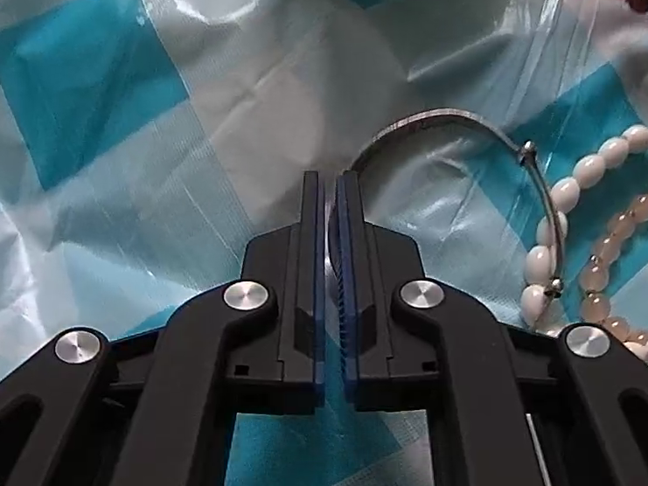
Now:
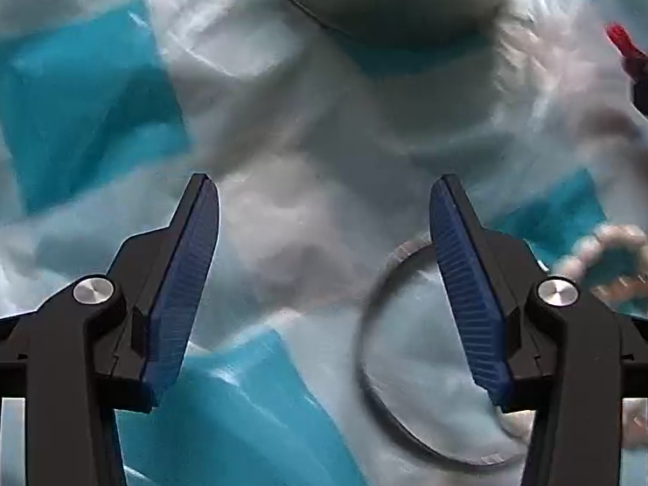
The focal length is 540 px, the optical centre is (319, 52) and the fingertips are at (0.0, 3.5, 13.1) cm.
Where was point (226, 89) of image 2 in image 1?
[212, 35]
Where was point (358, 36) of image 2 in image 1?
out of view
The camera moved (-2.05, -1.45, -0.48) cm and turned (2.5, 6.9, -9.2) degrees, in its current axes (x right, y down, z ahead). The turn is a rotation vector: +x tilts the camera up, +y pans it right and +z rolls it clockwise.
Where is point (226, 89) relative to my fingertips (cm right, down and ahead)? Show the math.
In image 1: (212, 35)
Lens distortion: small
Corrected for the turn = (212, 35) rotated by (-2.5, -6.9, 9.2) degrees = (145, 36)
Shift in x = 145 − 226 = -81 px
Pixels from centre = 145 − 319 = -174 px
Depth = (focal length × move right − pixels from centre × move ahead) / shift = (540 × (-2.05) − (-174) × (-0.48)) / (-81) = (-1107 − 83.52) / (-81) = -1190.52 / (-81) = 14.7 cm
Right of the camera = (x − centre x) × depth / focal length = (226 − 319) × 14.7 / 540 = -2.5 cm
Down from the camera = (y − centre y) × depth / focal length = (89 − 52) × 14.7 / 540 = 1.0 cm
From the fingertips = (right, down, depth) − fingertips = (-2.5, 1.0, 14.7) − (0.0, 3.5, 13.1) = (-2.5, -2.5, 1.6) cm
Between the fingers? no
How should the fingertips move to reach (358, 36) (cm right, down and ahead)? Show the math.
In image 1: out of view, so can't triangulate
Depth by eye ≈ 17.7 cm
Right of the camera = (x − centre x) × depth / focal length = (358 − 319) × 17.7 / 540 = 1.3 cm
Down from the camera = (y − centre y) × depth / focal length = (36 − 52) × 17.7 / 540 = -0.5 cm
From the fingertips = (right, down, depth) − fingertips = (1.3, -0.5, 17.7) − (0.0, 3.5, 13.1) = (1.3, -4.0, 4.6) cm
Between the fingers? no
